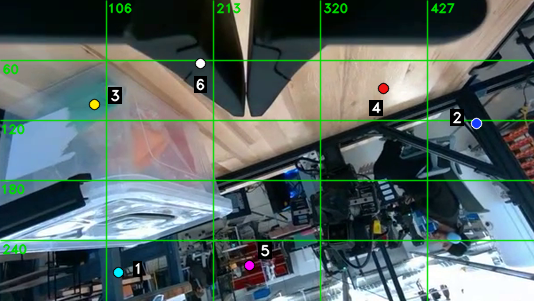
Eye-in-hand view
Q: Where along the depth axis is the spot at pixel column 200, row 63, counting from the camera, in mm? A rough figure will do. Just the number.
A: 66
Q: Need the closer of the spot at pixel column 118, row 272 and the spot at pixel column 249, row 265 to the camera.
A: spot at pixel column 118, row 272
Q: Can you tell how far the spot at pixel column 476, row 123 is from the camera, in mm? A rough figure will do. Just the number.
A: 675
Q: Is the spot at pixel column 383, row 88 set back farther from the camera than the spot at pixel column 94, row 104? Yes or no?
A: Yes
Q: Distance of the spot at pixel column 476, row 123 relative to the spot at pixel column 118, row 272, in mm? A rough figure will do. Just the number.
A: 1604
